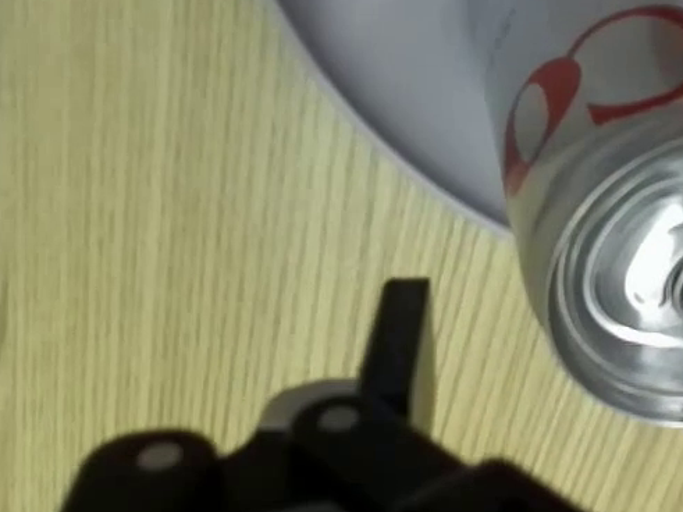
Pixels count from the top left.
In this image, the depth of the surface at (206, 468) is roughly 10.9 centimetres.
The camera depth at the surface at (149, 285) is 27.5 centimetres.
In camera coordinates, the surface at (680, 468) has a depth of 31.2 centimetres.
The z-distance from the camera to the surface at (625, 63) is 15.1 centimetres.
The surface at (163, 253) has a depth from the camera of 26.9 centimetres.
Relative to the camera, the surface at (174, 116) sits at a depth of 24.8 centimetres.
The surface at (217, 220) has a depth from the camera of 26.4 centimetres.
Between the surface at (625, 63) and the surface at (206, 468), the distance is 8.8 centimetres.
